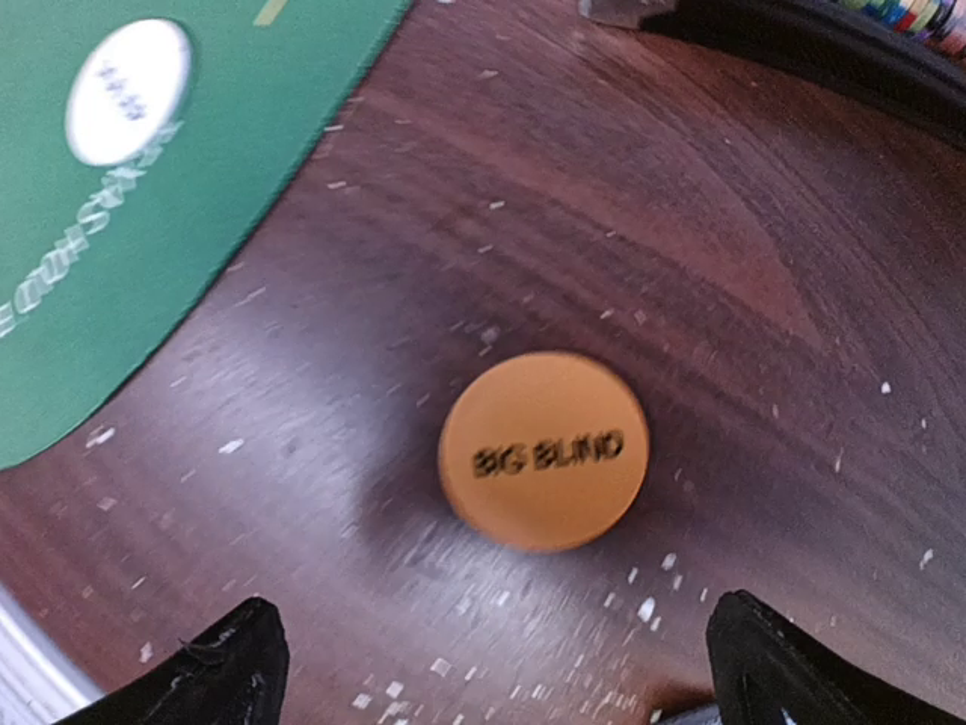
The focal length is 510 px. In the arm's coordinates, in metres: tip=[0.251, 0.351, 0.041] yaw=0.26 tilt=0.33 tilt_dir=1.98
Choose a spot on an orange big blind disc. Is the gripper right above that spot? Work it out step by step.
Orange big blind disc: at (545, 444)
Spot straight below the gripper: (503, 563)
Offset right in the image ≈ 0.010 m
Offset up in the image ≈ 0.034 m
Image right, in the arm's axes = (cos(yaw), sin(yaw)) = (cos(0.26), sin(0.26)) = (0.966, 0.257)
Image up, in the arm's axes = (-sin(yaw), cos(yaw)) = (-0.257, 0.966)
Move = offset right × image right + offset up × image up = 0.010 × (0.966, 0.257) + 0.034 × (-0.257, 0.966) = (0.001, 0.035) m
New position = tip + move = (0.251, 0.351) + (0.001, 0.035) = (0.252, 0.386) m
Length of the move = √(0.001² + 0.035²) = 0.035 m
Lined up (within 0.02 m)? 0.035 ≥ 0.02, so no
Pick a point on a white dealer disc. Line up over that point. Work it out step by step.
White dealer disc: at (132, 82)
Spot straight below the gripper: (503, 563)
Offset right in the image ≈ -0.108 m
Offset up in the image ≈ 0.138 m
Image right, in the arm's axes = (cos(yaw), sin(yaw)) = (cos(0.26), sin(0.26)) = (0.966, 0.257)
Image up, in the arm's axes = (-sin(yaw), cos(yaw)) = (-0.257, 0.966)
Move = offset right × image right + offset up × image up = -0.108 × (0.966, 0.257) + 0.138 × (-0.257, 0.966) = (-0.140, 0.106) m
New position = tip + move = (0.251, 0.351) + (-0.140, 0.106) = (0.111, 0.457) m
Length of the move = √((-0.140)² + 0.106²) = 0.176 m
Lined up to begin with (within 0.02 m)? 0.176 ≥ 0.02, so no
